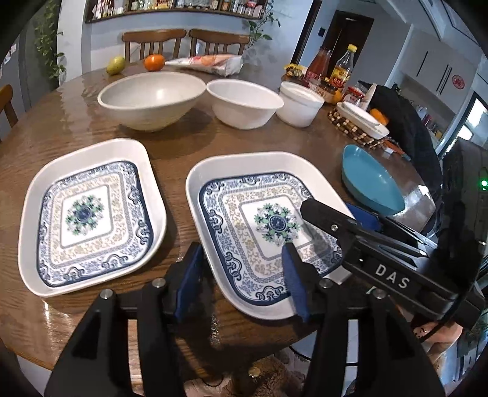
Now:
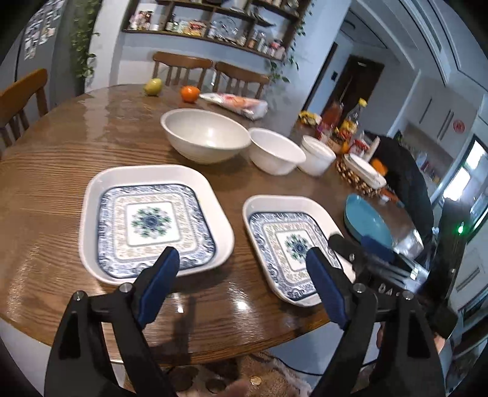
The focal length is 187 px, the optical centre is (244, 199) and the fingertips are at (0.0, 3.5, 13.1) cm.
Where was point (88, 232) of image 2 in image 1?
[27, 239]
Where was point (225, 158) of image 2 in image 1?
[177, 118]
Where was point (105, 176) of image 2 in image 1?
[46, 171]
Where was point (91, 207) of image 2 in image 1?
[32, 209]
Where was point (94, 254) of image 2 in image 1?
[35, 262]
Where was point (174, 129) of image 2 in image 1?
[112, 100]
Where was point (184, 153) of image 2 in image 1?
[125, 123]
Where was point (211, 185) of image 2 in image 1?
[149, 155]
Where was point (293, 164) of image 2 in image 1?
[267, 113]
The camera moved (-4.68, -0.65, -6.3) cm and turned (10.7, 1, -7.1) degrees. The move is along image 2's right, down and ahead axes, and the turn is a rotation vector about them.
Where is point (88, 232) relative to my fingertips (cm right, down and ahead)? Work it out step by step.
Match in image 1: (27, 239)
Lens distortion: too large to triangulate
Depth by eye ≈ 12.8 cm
Right of the camera ≈ -14.7 cm
Down from the camera ≈ 3.1 cm
From the fingertips = (right, down, depth) − fingertips = (-14.7, 3.1, 12.8) − (0.0, 3.5, 13.1) = (-14.7, -0.4, -0.3) cm
If I closed now, would that point be between the fingertips? no
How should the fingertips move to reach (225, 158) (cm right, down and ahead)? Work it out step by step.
Match in image 1: (177, 118)
Lens distortion: too large to triangulate
Depth by eye ≈ 26.1 cm
Right of the camera ≈ -2.8 cm
Down from the camera ≈ -5.8 cm
From the fingertips = (right, down, depth) − fingertips = (-2.8, -5.8, 26.1) − (0.0, 3.5, 13.1) = (-2.8, -9.3, 13.0) cm
If I closed now, would that point be between the fingertips? no
